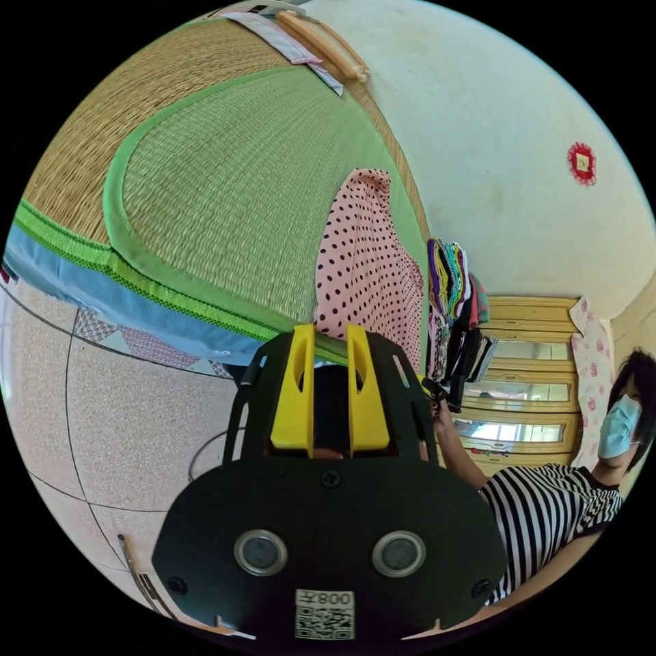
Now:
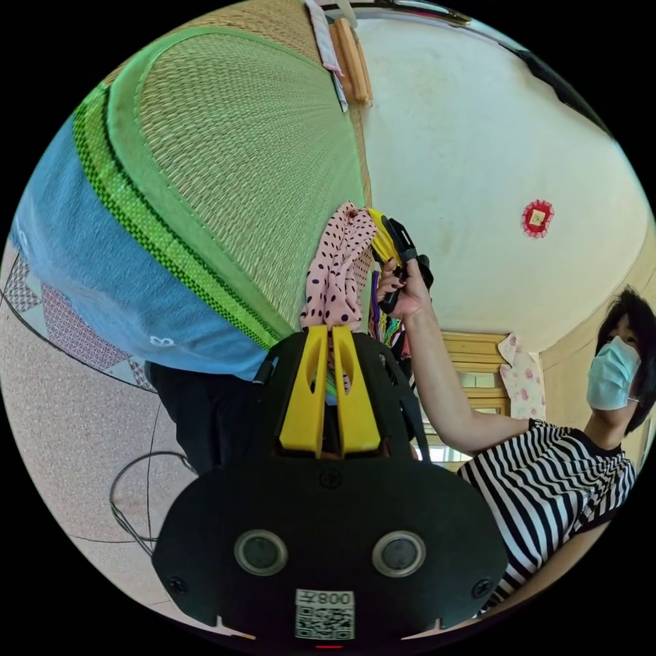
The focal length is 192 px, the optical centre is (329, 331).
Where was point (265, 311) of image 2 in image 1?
[284, 323]
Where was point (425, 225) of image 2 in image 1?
[472, 183]
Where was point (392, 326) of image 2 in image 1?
[453, 297]
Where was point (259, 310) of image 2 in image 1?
[278, 324]
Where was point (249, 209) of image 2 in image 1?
[252, 256]
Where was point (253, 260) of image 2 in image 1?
[266, 291]
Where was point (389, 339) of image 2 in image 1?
[453, 310]
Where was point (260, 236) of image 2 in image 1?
[268, 271]
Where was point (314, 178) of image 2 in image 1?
[318, 185]
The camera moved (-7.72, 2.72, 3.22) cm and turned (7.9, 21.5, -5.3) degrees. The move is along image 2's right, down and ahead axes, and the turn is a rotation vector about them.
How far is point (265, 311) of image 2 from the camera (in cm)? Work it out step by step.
In image 1: (284, 323)
Lens distortion: small
Without the rotation = (284, 323) rotated by (-7.9, -21.5, 5.3) degrees = (196, 342)
Shift in x = 196 - 265 = -69 px
Pixels from centre = 196 - 329 = -133 px
Depth = (focal length · move right - pixels from centre · move ahead) / shift = (192 · (-7.72) - (-133) · 3.22) / (-69) = (-1482.24 - (-428.26)) / (-69) = -1053.98 / (-69) = 15.3 cm
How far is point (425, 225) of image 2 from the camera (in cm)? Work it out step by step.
In image 1: (472, 183)
Lens distortion: too large to triangulate
Depth ≈ 116.4 cm
